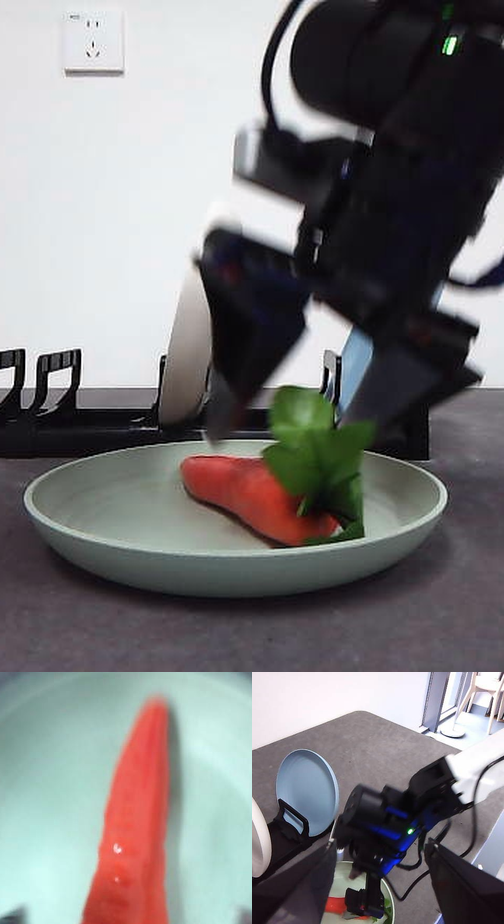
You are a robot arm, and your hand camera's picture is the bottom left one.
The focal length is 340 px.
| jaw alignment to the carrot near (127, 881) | Left by 0.2 centimetres / up by 1.1 centimetres |
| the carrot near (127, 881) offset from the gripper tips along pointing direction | 0.7 centimetres |
